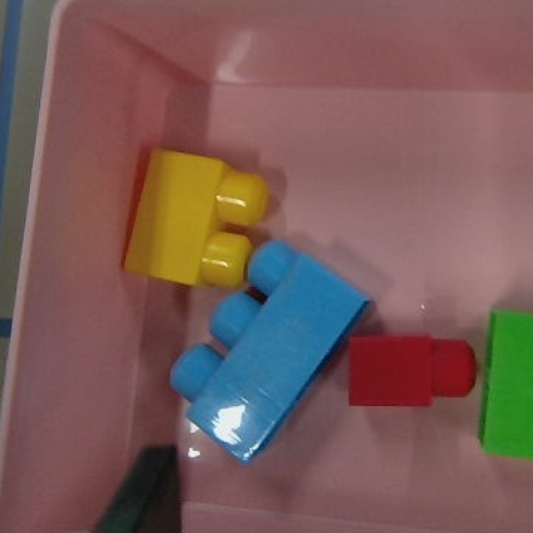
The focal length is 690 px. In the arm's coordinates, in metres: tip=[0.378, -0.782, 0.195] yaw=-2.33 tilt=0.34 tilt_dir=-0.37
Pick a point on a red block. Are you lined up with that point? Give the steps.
Red block: pixel (393, 369)
Spot straight below the gripper: (409, 404)
Gap right in the picture ≈ -0.007 m
Gap up in the picture ≈ 0.016 m
Picture right, in the arm's axes = (cos(yaw), sin(yaw)) = (cos(-2.33), sin(-2.33)) = (-0.688, -0.725)
Picture up, in the arm's axes = (-sin(yaw), cos(yaw)) = (0.725, -0.688)
Move = gap right × picture right + gap up × picture up = -0.007 × (-0.688, -0.725) + 0.016 × (0.725, -0.688) = (0.016, -0.006) m
New position = tip + move = (0.378, -0.782) + (0.016, -0.006) = (0.394, -0.788) m
Distance to move = √(0.016² + (-0.006)²) = 0.017 m
Lined up (within 0.02 m)? 0.017 < 0.02, so yes
